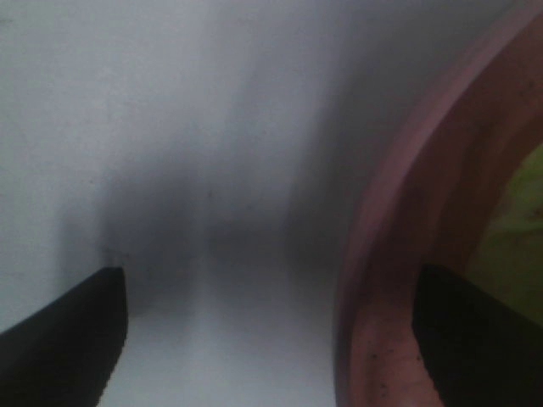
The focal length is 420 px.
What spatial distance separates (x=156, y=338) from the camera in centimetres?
13.2

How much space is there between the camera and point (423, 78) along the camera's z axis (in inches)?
4.69

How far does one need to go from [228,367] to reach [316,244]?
49 mm

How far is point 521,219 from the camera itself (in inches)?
4.42

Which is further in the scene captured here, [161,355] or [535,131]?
[161,355]

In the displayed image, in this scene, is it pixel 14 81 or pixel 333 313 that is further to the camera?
pixel 333 313

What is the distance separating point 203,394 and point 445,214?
9.4 centimetres

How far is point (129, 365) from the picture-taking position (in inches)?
5.24

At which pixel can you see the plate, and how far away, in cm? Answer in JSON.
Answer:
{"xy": [382, 281], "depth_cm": 11.9}

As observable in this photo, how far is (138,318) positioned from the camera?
129 mm

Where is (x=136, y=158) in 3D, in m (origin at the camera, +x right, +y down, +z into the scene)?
(-0.037, -0.008, 0.117)

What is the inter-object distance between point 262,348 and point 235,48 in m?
0.092

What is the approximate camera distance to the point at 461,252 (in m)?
0.117

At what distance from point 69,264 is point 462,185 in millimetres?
111

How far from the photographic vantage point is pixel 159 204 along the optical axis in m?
0.121

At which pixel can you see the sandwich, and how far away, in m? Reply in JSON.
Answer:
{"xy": [527, 211], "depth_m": 0.112}

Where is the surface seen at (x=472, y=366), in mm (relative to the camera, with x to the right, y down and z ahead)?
(44, 39, 93)

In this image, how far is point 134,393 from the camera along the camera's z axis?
136 millimetres

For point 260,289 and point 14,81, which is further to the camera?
point 260,289
